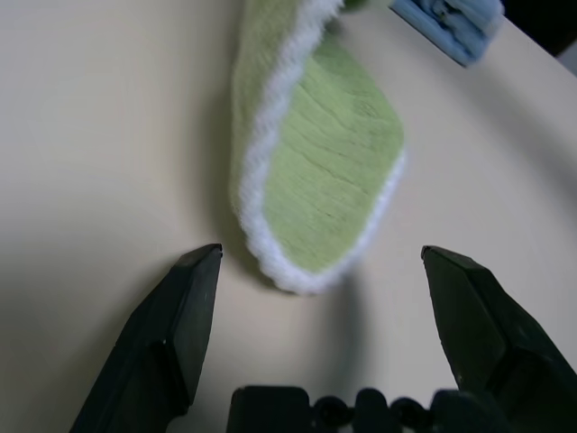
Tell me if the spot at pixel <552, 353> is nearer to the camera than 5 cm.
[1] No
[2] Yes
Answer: 1
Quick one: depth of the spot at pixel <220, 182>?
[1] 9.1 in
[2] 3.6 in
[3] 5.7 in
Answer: 3
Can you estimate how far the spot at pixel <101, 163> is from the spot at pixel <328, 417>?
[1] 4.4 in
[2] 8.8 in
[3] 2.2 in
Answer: 1
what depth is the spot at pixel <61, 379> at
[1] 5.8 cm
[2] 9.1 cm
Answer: 2
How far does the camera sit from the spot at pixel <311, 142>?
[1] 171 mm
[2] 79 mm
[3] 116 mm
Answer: 1
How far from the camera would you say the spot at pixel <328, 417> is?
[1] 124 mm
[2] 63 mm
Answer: 2
